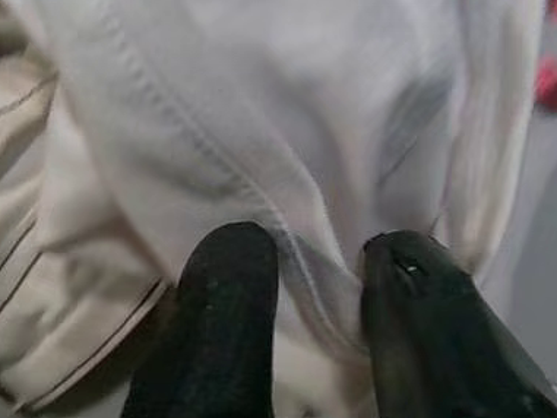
Prompt: Looking at this photo, would you say point (81, 155) is nearer to the camera than point (9, 127)?
A: Yes
B: No
Response: A

Prompt: Depth to point (13, 385), please.
A: 11.0 centimeters
B: 15.7 centimeters
Response: B

Prompt: What's the range from the camera to point (546, 104)?
A: 14.6 centimeters
B: 30.3 centimeters
C: 63.1 centimeters
D: 131.2 centimeters
Response: A

Prompt: What depth would a depth sensor at the camera report for point (13, 123)?
A: 15.2 centimeters
B: 27.8 centimeters
Response: A

Prompt: From where this photo was taken, how far away is point (62, 333)?
A: 7.1 centimeters
B: 15.2 centimeters
Response: B

Prompt: Tell me the distance between the camera and point (369, 238).
A: 10.0 centimeters
B: 35.5 centimeters
C: 5.3 centimeters
D: 18.9 centimeters
Response: A

